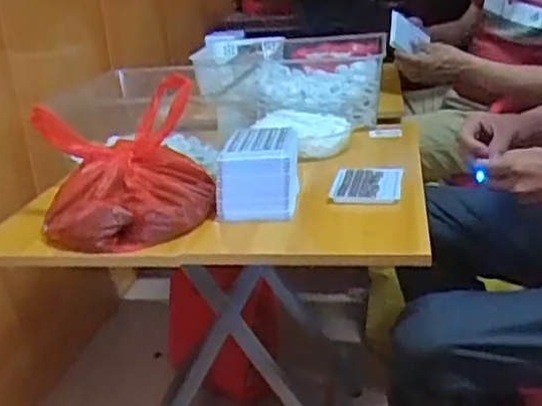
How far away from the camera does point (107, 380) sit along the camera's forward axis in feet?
4.668

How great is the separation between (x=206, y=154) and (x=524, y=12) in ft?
2.385

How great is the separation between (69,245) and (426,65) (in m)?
0.907

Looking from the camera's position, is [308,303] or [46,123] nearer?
[46,123]

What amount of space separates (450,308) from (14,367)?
0.919 m

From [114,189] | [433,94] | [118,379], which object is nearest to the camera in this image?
[114,189]

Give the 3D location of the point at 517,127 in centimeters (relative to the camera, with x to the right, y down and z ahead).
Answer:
(33.9, -10.4, 92.4)

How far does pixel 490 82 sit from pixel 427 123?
0.212 meters

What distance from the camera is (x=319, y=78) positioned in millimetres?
1439

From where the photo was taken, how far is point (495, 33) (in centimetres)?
142.4

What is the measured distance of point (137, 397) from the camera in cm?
147.0

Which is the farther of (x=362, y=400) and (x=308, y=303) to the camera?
(x=308, y=303)

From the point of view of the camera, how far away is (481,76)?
1424 mm

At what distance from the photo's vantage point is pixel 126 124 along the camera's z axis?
1.178 m

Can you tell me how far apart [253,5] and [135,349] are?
4.869 feet

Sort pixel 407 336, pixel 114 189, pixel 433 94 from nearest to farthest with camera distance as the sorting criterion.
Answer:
pixel 407 336, pixel 114 189, pixel 433 94

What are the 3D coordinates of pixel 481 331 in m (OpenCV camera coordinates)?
(0.239, 0.146, 0.765)

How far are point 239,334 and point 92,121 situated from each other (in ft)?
1.576

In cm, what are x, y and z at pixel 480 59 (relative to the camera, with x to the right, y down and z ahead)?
(43.9, -30.1, 140.9)

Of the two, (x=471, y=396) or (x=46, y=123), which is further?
(x=46, y=123)

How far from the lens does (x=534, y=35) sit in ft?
4.510

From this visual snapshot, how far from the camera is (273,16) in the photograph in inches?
99.03

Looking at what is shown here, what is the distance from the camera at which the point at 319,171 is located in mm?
1156
